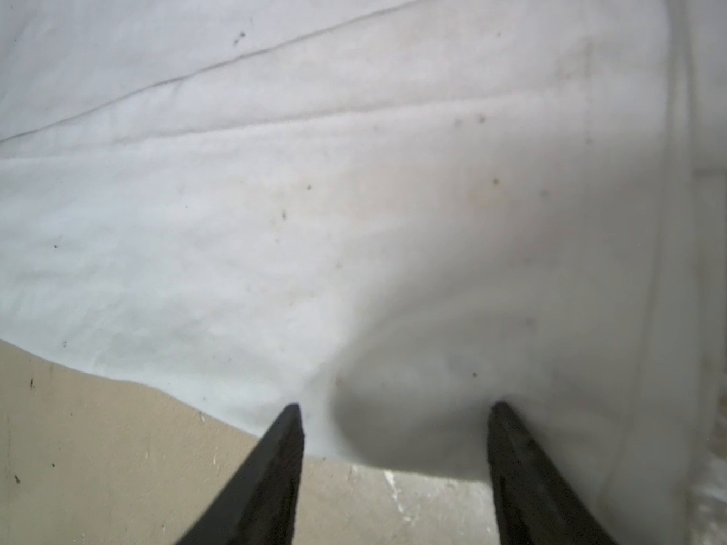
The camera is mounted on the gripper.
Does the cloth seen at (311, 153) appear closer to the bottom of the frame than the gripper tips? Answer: No
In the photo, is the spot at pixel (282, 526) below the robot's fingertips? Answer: Yes
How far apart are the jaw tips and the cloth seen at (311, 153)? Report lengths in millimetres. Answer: Roughly 82 millimetres
